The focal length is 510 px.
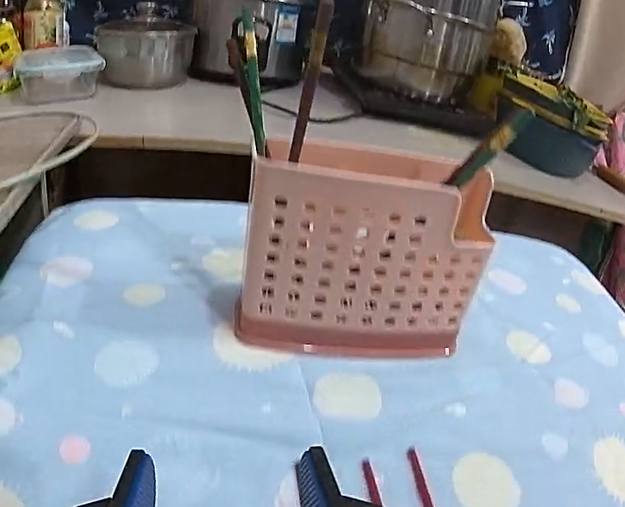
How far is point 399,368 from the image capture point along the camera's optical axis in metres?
0.39

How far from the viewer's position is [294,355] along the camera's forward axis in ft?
1.24

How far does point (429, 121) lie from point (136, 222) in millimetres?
615

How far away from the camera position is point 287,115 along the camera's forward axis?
0.81 meters

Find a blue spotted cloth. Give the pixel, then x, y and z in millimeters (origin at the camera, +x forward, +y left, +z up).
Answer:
(191, 421), at (306, 76, -108)

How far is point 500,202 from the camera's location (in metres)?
0.91

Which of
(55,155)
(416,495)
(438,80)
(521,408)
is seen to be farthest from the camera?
(438,80)

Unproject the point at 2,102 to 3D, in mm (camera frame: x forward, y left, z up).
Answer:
(718, 505, 277)

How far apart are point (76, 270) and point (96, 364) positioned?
0.410 ft

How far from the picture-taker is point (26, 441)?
0.26 m

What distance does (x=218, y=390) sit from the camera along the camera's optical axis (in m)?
0.33

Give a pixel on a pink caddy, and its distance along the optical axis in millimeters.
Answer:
(361, 273), 356 millimeters

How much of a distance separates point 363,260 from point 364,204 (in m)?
0.04

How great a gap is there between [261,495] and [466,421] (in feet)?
0.55

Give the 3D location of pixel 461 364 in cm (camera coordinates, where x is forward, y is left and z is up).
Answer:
(40.5, -12.6, -8.8)

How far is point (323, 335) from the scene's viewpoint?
382mm

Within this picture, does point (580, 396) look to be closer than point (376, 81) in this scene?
Yes

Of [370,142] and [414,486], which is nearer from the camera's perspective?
[414,486]

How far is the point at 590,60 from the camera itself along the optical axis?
3.650ft
